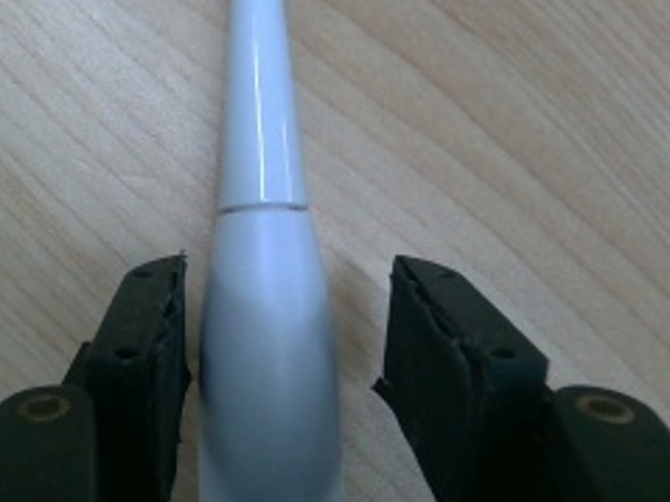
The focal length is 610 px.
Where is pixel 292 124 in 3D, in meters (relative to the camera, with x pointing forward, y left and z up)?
(0.094, 0.007, 0.019)

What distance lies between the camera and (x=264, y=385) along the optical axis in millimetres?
85

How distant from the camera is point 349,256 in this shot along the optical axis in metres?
0.122

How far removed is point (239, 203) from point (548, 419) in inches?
1.93

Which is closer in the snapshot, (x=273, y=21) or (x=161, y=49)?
(x=273, y=21)

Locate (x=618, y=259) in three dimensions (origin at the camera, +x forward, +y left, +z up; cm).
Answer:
(13.6, -5.7, -0.2)

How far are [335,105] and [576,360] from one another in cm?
7.1

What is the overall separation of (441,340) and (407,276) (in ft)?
0.052

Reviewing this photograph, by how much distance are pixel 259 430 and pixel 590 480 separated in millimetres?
42

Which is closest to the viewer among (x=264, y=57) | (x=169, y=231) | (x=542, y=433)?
(x=542, y=433)

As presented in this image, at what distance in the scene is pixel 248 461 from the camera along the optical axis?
0.275 feet

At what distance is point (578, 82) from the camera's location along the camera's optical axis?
0.447 ft

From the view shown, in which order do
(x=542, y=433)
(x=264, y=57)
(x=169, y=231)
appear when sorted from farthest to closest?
(x=169, y=231) → (x=264, y=57) → (x=542, y=433)

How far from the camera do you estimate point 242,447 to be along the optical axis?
84 millimetres

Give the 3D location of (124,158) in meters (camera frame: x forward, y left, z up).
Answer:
(0.112, 0.040, 0.018)

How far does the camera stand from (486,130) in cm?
13.1

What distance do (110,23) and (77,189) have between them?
33 millimetres

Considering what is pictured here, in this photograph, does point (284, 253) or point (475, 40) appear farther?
point (475, 40)

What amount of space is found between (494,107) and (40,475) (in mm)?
110

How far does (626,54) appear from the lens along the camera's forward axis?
13.9 centimetres

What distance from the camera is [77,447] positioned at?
0.057 m

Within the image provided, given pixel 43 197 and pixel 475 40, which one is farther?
pixel 475 40

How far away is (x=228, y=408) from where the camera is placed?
8.5 centimetres
